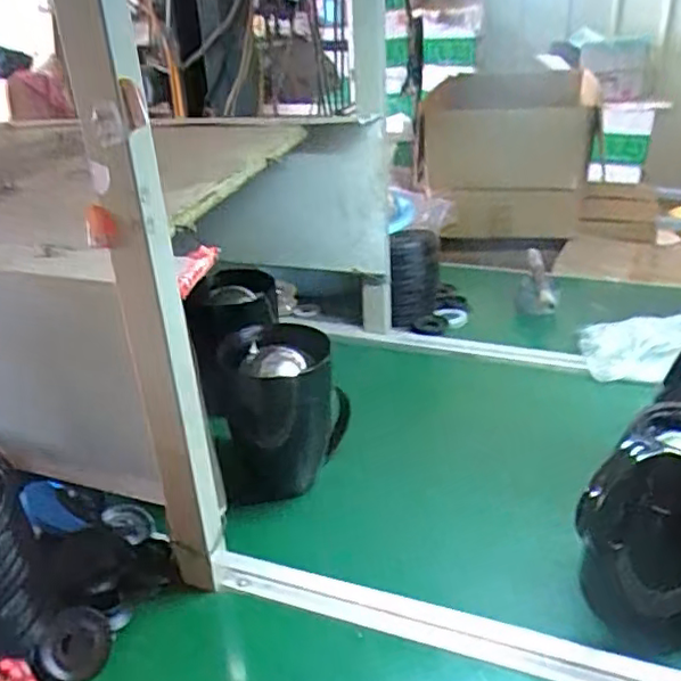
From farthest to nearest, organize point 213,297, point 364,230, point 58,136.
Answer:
point 364,230, point 58,136, point 213,297

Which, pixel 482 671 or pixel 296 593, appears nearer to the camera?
pixel 482 671

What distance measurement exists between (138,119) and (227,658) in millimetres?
471

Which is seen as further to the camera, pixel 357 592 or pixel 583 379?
pixel 583 379

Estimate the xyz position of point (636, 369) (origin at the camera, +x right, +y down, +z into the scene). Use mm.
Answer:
(440, 43, 1004)

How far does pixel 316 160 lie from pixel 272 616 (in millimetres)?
652

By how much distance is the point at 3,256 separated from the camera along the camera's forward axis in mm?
644

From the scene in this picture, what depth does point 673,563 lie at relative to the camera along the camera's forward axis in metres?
0.622

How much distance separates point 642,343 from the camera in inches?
39.49

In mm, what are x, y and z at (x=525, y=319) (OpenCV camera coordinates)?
(354, -40, 1291)

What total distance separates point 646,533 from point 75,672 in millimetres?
535

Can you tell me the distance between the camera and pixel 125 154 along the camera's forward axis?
1.588 ft

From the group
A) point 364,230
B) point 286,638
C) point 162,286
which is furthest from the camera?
point 364,230

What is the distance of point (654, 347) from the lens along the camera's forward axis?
998 millimetres

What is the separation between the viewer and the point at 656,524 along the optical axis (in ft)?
2.030

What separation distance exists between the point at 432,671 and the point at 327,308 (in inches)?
28.02

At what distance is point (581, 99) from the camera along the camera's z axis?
7.490ft

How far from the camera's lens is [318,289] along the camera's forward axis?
1179 millimetres

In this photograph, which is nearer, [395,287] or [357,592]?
[357,592]

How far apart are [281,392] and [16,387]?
0.929 feet

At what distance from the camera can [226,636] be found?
0.634 metres

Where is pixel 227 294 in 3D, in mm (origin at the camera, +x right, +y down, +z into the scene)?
(-151, -61, 899)

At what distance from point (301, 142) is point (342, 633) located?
690 millimetres
